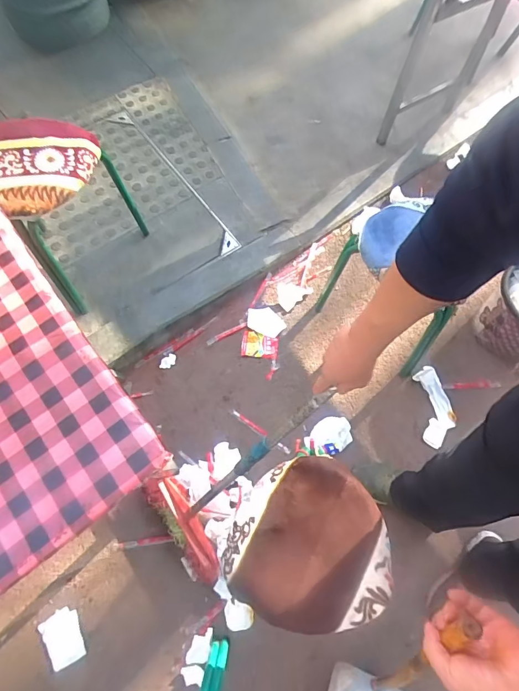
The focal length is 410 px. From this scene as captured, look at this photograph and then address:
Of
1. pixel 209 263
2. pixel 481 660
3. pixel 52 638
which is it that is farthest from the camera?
pixel 209 263

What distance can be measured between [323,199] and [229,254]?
428 millimetres

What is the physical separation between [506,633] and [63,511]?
520 millimetres

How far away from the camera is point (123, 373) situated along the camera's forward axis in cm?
130.2

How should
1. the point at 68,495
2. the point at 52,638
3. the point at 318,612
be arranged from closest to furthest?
1. the point at 68,495
2. the point at 318,612
3. the point at 52,638

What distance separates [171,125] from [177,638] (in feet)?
5.52

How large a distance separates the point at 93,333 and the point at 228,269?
1.575 feet

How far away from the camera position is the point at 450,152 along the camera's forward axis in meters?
1.61

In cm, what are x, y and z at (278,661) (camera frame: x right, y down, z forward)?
(4.7, 80.9, 103.7)

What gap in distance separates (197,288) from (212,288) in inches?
1.93

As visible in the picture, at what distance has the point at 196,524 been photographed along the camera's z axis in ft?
3.59

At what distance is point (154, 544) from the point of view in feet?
3.71

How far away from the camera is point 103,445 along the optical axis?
1.763ft

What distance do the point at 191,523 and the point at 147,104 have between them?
150.7cm

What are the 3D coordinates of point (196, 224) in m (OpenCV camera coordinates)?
(-0.220, -0.425, 1.416)

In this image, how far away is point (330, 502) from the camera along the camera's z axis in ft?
2.52

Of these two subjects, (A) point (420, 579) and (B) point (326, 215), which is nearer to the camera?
(A) point (420, 579)

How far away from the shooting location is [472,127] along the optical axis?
170.9 cm

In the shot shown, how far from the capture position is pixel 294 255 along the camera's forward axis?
1462 mm

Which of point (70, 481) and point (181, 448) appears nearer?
point (70, 481)

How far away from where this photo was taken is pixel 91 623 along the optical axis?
3.464 feet

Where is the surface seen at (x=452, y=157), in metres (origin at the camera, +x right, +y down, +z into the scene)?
(0.763, -0.741, 1.598)

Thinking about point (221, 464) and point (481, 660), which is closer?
point (481, 660)
